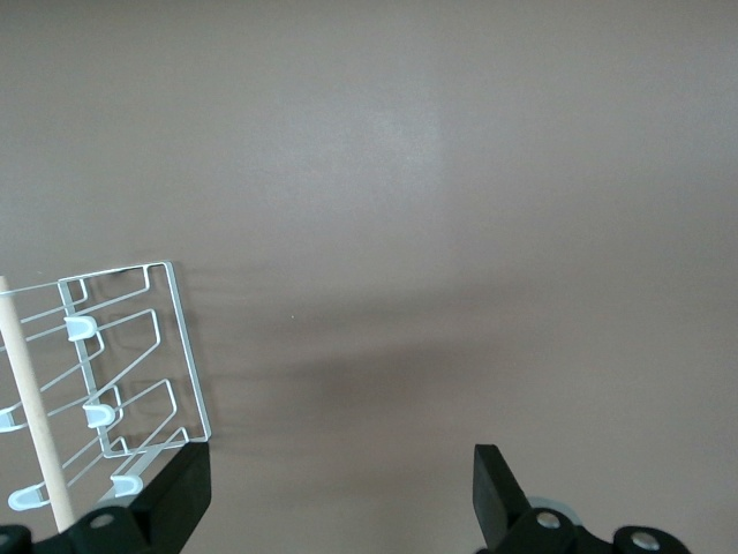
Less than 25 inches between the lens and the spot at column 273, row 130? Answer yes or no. Yes.
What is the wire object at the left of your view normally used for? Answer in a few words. Holding or drying things
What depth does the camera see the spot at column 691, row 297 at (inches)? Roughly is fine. 21
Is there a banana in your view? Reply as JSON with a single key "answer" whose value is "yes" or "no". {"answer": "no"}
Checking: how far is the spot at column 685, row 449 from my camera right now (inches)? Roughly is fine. 22
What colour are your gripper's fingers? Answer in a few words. Black
